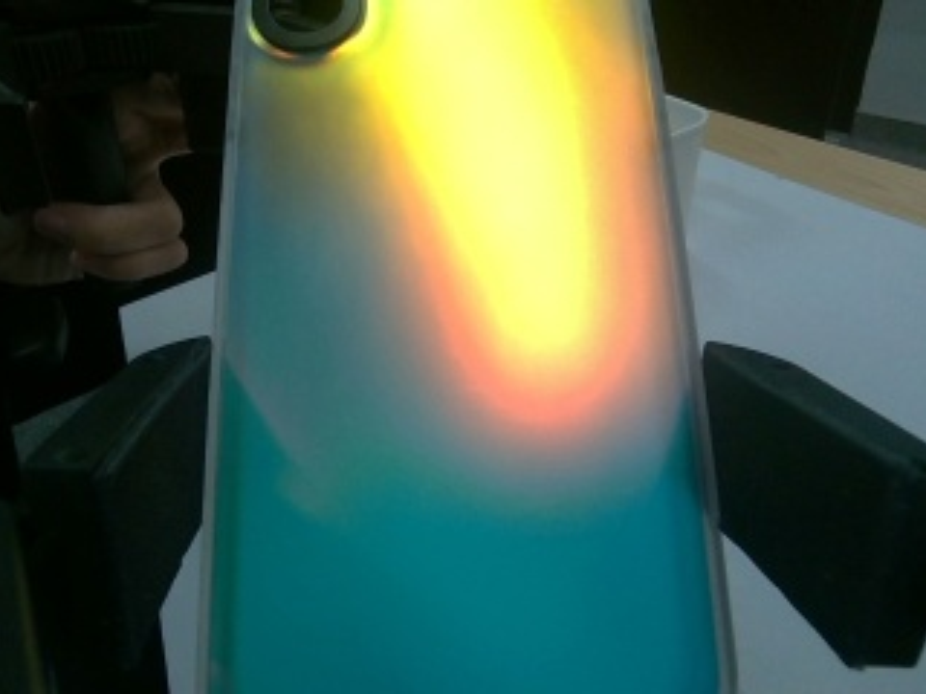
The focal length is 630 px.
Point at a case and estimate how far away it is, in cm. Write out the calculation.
Pixel: (464, 360)
Opposite edges: (215, 347), (695, 347)
Size in the image = 695 - 215 = 480 px
Physical size ~ 6.3 cm
Depth = focal length * physical size / size in the image = 630 * 6.3 / 480 = 8.3 cm
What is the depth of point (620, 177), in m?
0.085
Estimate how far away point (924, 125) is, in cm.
171.0
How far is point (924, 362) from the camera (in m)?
0.315
